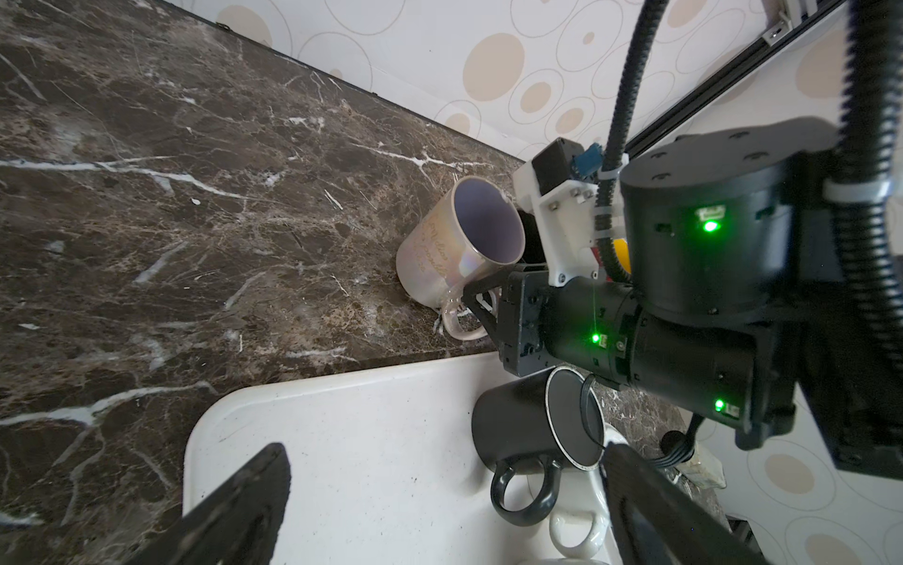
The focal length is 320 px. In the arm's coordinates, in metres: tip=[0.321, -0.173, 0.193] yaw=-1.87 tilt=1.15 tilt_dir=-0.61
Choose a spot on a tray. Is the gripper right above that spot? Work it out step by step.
Tray: at (342, 440)
Spot straight below the gripper: (296, 492)
Offset right in the picture: about 0.025 m
Offset up in the picture: about 0.033 m
Picture right, in the arm's axes = (cos(yaw), sin(yaw)) = (cos(-1.87), sin(-1.87)) = (-0.295, -0.956)
Picture up, in the arm's axes = (-sin(yaw), cos(yaw)) = (0.956, -0.295)
Move = offset right * picture right + offset up * picture up = 0.025 * (-0.295, -0.956) + 0.033 * (0.956, -0.295) = (0.024, -0.034) m
Target = tip + move = (0.321, -0.173) + (0.024, -0.034) = (0.345, -0.207) m
Distance to move = sqrt(0.024^2 + (-0.034)^2) = 0.042 m
Lined up (within 0.02 m)? 0.042 >= 0.02, so no
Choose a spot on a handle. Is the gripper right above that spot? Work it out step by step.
Handle: at (461, 325)
Spot straight below the gripper: (296, 492)
Offset right in the picture: about 0.125 m
Offset up in the picture: about 0.143 m
Picture right, in the arm's axes = (cos(yaw), sin(yaw)) = (cos(-1.87), sin(-1.87)) = (-0.295, -0.956)
Picture up, in the arm's axes = (-sin(yaw), cos(yaw)) = (0.956, -0.295)
Move = offset right * picture right + offset up * picture up = 0.125 * (-0.295, -0.956) + 0.143 * (0.956, -0.295) = (0.100, -0.162) m
Target = tip + move = (0.321, -0.173) + (0.100, -0.162) = (0.421, -0.335) m
Distance to move = sqrt(0.100^2 + (-0.162)^2) = 0.190 m
Lined up (within 0.02 m)? 0.190 >= 0.02, so no
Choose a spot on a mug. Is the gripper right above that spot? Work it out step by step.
Mug: at (440, 259)
Spot straight below the gripper: (296, 492)
Offset right in the picture: about 0.063 m
Offset up in the picture: about 0.165 m
Picture right, in the arm's axes = (cos(yaw), sin(yaw)) = (cos(-1.87), sin(-1.87)) = (-0.295, -0.956)
Picture up, in the arm's axes = (-sin(yaw), cos(yaw)) = (0.956, -0.295)
Move = offset right * picture right + offset up * picture up = 0.063 * (-0.295, -0.956) + 0.165 * (0.956, -0.295) = (0.139, -0.109) m
Target = tip + move = (0.321, -0.173) + (0.139, -0.109) = (0.460, -0.282) m
Distance to move = sqrt(0.139^2 + (-0.109)^2) = 0.177 m
Lined up (within 0.02 m)? 0.177 >= 0.02, so no
